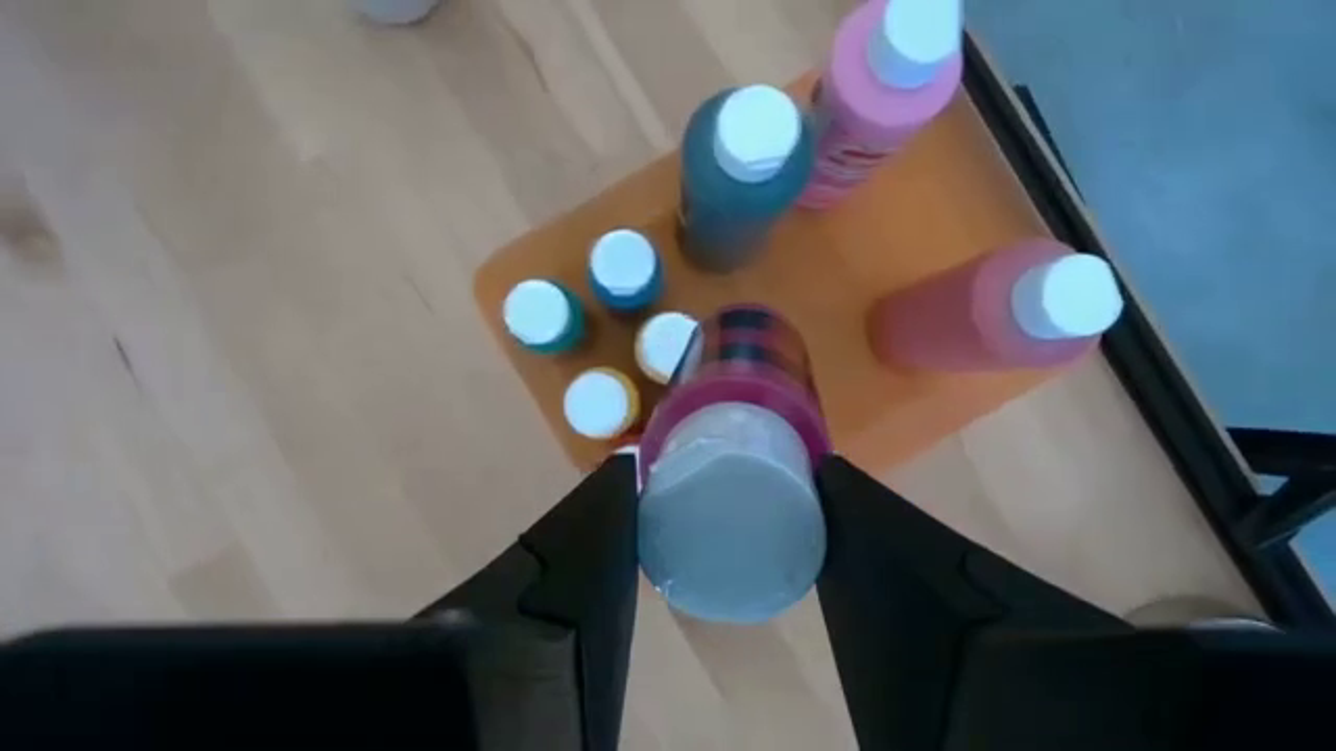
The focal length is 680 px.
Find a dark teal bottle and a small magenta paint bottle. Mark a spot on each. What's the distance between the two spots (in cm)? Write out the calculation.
Dark teal bottle: at (748, 144), depth: about 22.6 cm
Small magenta paint bottle: at (888, 84), depth: about 24.5 cm
Offset across the image: about 6.1 cm
Depth offset = 24.5 - 22.6 = 1.9 cm
Distance = sqrt(offset across the image^2 + depth offset^2) = sqrt(6.1^2 + 1.9^2) = 6.4 cm
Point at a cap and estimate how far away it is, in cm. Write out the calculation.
Location: (915, 38)
Opposite edges: (869, 44), (959, 44)
Size in the image = 959 - 869 = 90 px
Physical size: about 3.0 cm
Depth = focal length * physical size / size in the image = 680 * 3.0 / 90 = 22.7 cm
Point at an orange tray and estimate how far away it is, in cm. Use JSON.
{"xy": [940, 209], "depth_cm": 39.0}
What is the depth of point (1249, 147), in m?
1.25
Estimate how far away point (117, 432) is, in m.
0.38
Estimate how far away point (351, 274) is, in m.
0.39
